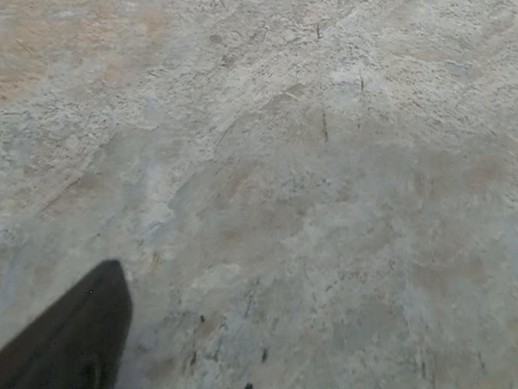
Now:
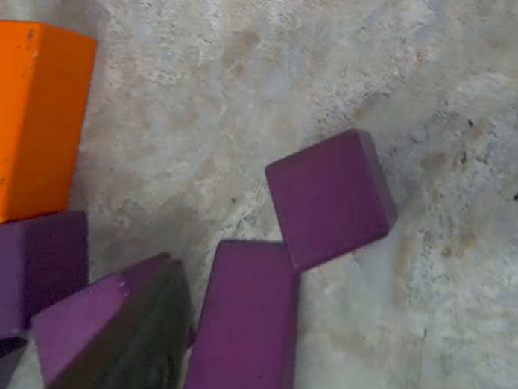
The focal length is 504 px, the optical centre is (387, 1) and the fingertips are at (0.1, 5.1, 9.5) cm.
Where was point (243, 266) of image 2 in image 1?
out of view
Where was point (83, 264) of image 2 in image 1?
out of view
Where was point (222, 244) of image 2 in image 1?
out of view
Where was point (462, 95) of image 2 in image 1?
[196, 290]
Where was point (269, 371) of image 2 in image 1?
out of view
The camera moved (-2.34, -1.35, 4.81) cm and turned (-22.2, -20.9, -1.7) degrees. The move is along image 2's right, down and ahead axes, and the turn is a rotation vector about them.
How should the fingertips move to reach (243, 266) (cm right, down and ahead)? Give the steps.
Match in image 1: out of view, so can't triangulate
Estimated depth: about 16.9 cm
Right of the camera: about -4.8 cm
Down from the camera: about 8.3 cm
Offset = (right, down, depth) - fingertips = (-4.8, 8.3, 16.9) - (0.1, 5.1, 9.5) = (-4.9, 3.2, 7.4) cm
Between the fingers? no
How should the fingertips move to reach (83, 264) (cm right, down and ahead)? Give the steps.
Match in image 1: out of view, so can't triangulate
Estimated depth: about 18.1 cm
Right of the camera: about -10.9 cm
Down from the camera: about 8.8 cm
Offset = (right, down, depth) - fingertips = (-10.9, 8.8, 18.1) - (0.1, 5.1, 9.5) = (-11.0, 3.7, 8.6) cm
Between the fingers? no
